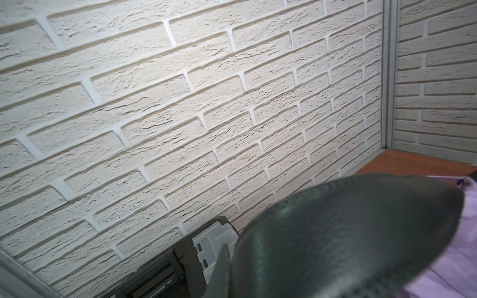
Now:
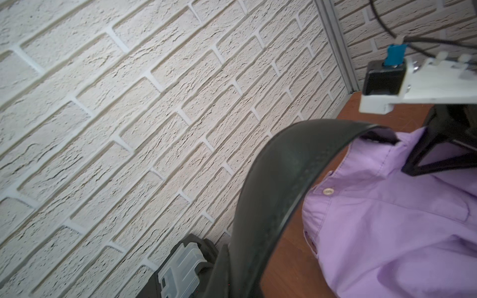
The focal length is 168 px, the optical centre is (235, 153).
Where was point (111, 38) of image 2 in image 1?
[228, 37]
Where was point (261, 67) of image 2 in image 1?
[322, 99]
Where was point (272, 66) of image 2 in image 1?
[330, 102]
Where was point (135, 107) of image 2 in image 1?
[222, 96]
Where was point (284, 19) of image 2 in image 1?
[353, 67]
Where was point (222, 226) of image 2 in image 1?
[245, 221]
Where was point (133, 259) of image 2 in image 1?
[172, 219]
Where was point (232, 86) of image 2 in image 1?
[295, 106]
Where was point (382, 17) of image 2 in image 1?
[436, 97]
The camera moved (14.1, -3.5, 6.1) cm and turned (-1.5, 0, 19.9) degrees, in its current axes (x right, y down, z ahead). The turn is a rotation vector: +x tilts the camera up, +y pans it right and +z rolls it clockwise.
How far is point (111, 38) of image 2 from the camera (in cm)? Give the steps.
In image 1: (228, 37)
Lens distortion: small, but non-square pixels can throw off triangulation
Depth ≈ 33.5 cm
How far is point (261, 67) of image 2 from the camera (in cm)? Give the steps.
In image 1: (322, 99)
Lens distortion: small, but non-square pixels can throw off triangulation
Depth ≈ 51.0 cm
